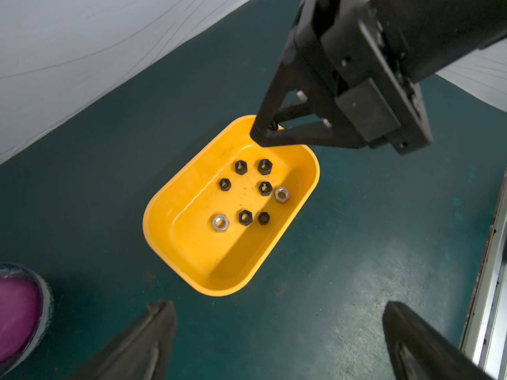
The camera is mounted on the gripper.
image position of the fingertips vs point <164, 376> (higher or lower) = higher
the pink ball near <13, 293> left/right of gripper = left
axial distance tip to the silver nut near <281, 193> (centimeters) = 28
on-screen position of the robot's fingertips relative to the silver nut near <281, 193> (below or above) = below
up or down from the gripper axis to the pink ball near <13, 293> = down
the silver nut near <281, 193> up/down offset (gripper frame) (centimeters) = down by 9
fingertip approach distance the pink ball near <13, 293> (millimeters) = 104
